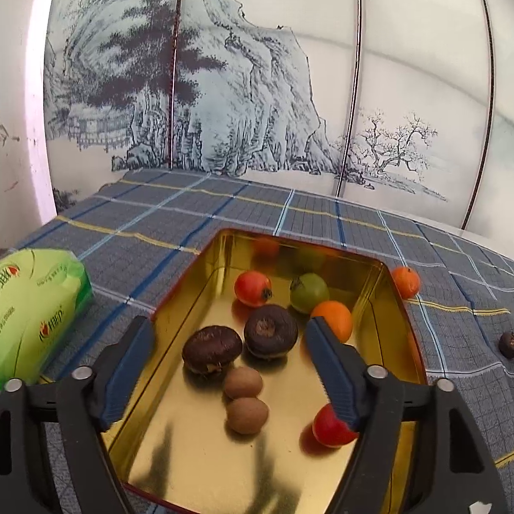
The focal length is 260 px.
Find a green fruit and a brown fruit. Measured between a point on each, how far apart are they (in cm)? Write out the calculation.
Green fruit: at (308, 289), depth ≈ 21.6 cm
Brown fruit: at (247, 413), depth ≈ 12.5 cm
Offset across the image ≈ 8.2 cm
Depth offset = 21.6 - 12.5 = 9.1 cm
Distance = √(offset across the image² + depth offset²) = √(8.2² + 9.1²) = 12.2 cm
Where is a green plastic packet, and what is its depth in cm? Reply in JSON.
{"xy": [19, 308], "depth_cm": 13.0}
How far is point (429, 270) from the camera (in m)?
0.31
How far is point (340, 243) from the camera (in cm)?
36.6
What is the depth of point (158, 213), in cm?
40.4
